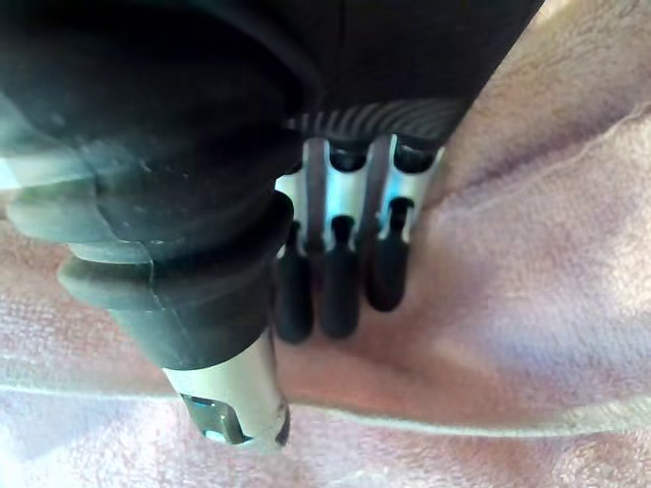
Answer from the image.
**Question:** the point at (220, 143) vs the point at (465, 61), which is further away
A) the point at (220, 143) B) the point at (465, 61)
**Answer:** B) the point at (465, 61)

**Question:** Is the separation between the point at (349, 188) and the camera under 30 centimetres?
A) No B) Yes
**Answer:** B) Yes

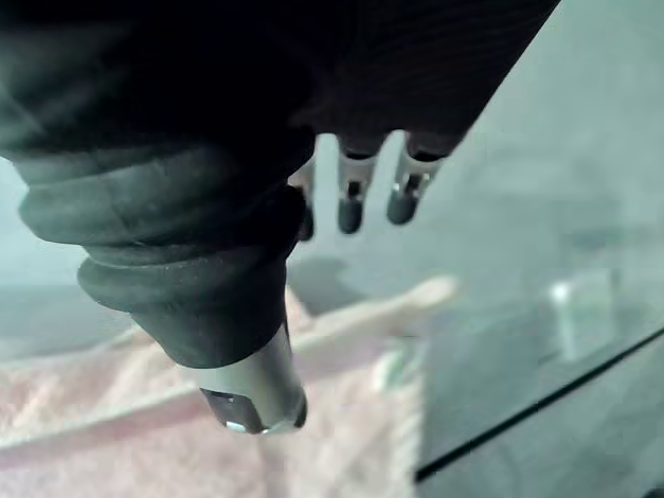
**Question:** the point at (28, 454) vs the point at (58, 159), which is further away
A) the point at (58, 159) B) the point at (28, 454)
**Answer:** B) the point at (28, 454)

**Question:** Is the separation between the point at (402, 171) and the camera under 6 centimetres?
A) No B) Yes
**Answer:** A) No

